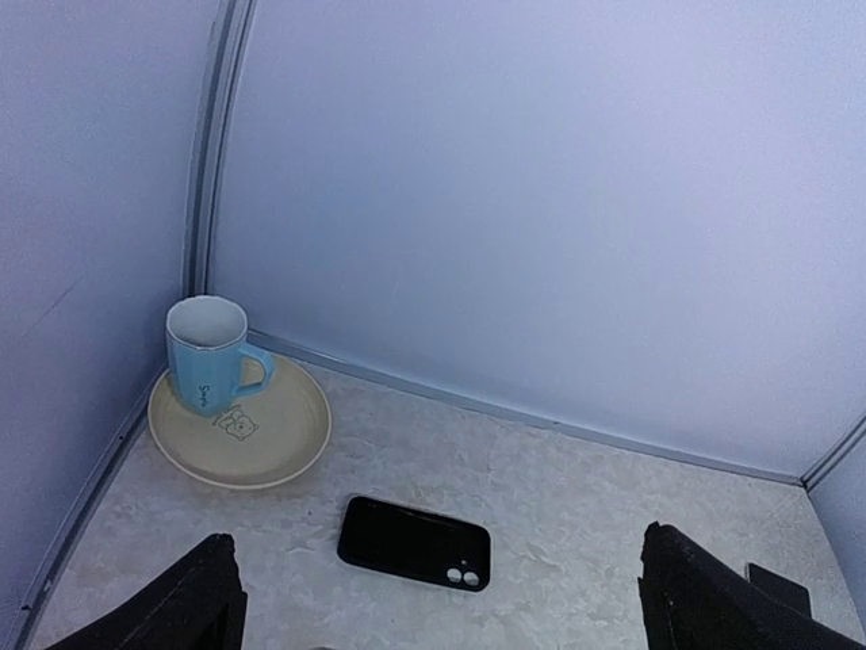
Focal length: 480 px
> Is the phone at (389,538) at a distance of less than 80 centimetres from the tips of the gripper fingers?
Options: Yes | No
Yes
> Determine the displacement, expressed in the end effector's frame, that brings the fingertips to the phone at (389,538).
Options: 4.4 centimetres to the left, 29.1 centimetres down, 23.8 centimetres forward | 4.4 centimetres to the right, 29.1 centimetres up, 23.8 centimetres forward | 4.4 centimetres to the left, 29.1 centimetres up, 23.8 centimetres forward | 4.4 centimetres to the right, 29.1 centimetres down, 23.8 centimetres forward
4.4 centimetres to the left, 29.1 centimetres down, 23.8 centimetres forward
